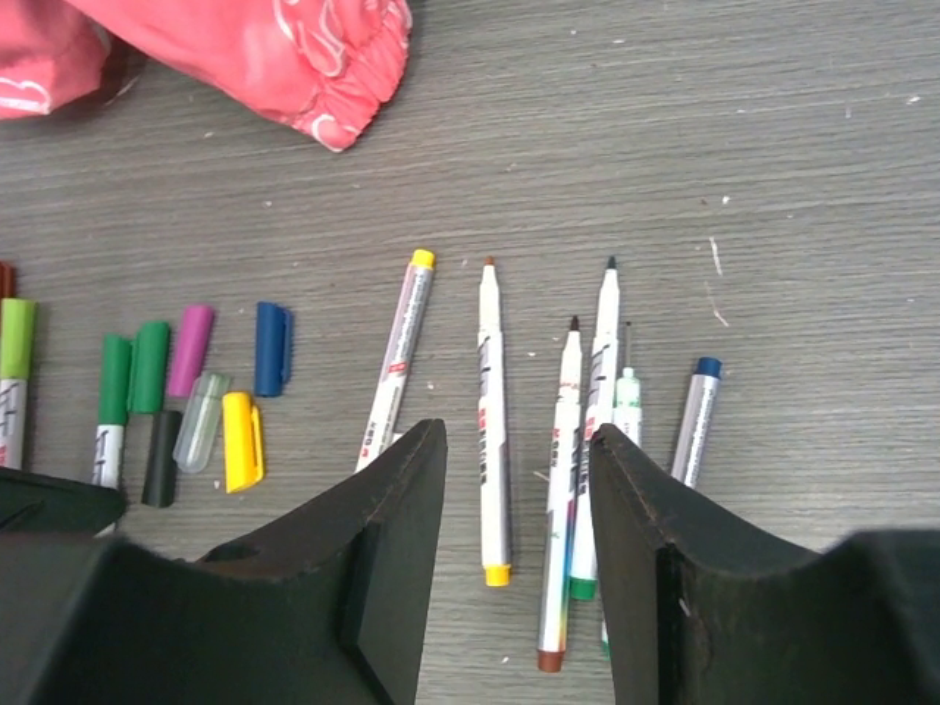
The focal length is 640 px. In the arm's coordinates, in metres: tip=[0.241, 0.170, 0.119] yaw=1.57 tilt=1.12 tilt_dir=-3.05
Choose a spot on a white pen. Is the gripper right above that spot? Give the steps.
White pen: at (492, 403)
Where the gripper would land: (564, 467)
Gap right in the image: about -0.028 m
Gap up in the image: about 0.026 m
Image right, in the arm's axes = (cos(yaw), sin(yaw)) = (cos(1.57), sin(1.57)) = (0.001, 1.000)
Image up, in the arm's axes = (-sin(yaw), cos(yaw)) = (-1.000, 0.001)
Move = gap right * image right + gap up * image up = -0.028 * (0.001, 1.000) + 0.026 * (-1.000, 0.001) = (-0.026, -0.028) m
New position = tip + move = (0.241, 0.170) + (-0.026, -0.028) = (0.215, 0.142) m
Distance to move = sqrt((-0.026)^2 + (-0.028)^2) = 0.038 m
Lined up (within 0.02 m)? 0.038 >= 0.02, so no
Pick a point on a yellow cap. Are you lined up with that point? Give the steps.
Yellow cap: at (495, 572)
Where the gripper would land: (564, 467)
Gap right in the image: about -0.027 m
Gap up in the image: about -0.039 m
Image right, in the arm's axes = (cos(yaw), sin(yaw)) = (cos(1.57), sin(1.57)) = (0.001, 1.000)
Image up, in the arm's axes = (-sin(yaw), cos(yaw)) = (-1.000, 0.001)
Move = gap right * image right + gap up * image up = -0.027 * (0.001, 1.000) + (-0.039) * (-1.000, 0.001) = (0.039, -0.027) m
New position = tip + move = (0.241, 0.170) + (0.039, -0.027) = (0.280, 0.143) m
Distance to move = sqrt(0.039^2 + (-0.027)^2) = 0.047 m
Lined up (within 0.02 m)? 0.047 >= 0.02, so no
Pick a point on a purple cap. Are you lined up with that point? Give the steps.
Purple cap: at (197, 315)
Where the gripper would land: (564, 467)
Gap right in the image: about -0.162 m
Gap up in the image: about 0.069 m
Image right, in the arm's axes = (cos(yaw), sin(yaw)) = (cos(1.57), sin(1.57)) = (0.001, 1.000)
Image up, in the arm's axes = (-sin(yaw), cos(yaw)) = (-1.000, 0.001)
Move = gap right * image right + gap up * image up = -0.162 * (0.001, 1.000) + 0.069 * (-1.000, 0.001) = (-0.069, -0.162) m
New position = tip + move = (0.241, 0.170) + (-0.069, -0.162) = (0.172, 0.008) m
Distance to move = sqrt((-0.069)^2 + (-0.162)^2) = 0.176 m
Lined up (within 0.02 m)? 0.176 >= 0.02, so no
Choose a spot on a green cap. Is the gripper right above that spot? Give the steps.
Green cap: at (16, 307)
Where the gripper would land: (564, 467)
Gap right in the image: about -0.254 m
Gap up in the image: about 0.076 m
Image right, in the arm's axes = (cos(yaw), sin(yaw)) = (cos(1.57), sin(1.57)) = (0.001, 1.000)
Image up, in the arm's axes = (-sin(yaw), cos(yaw)) = (-1.000, 0.001)
Move = gap right * image right + gap up * image up = -0.254 * (0.001, 1.000) + 0.076 * (-1.000, 0.001) = (-0.076, -0.254) m
New position = tip + move = (0.241, 0.170) + (-0.076, -0.254) = (0.165, -0.084) m
Distance to move = sqrt((-0.076)^2 + (-0.254)^2) = 0.265 m
Lined up (within 0.02 m)? 0.265 >= 0.02, so no
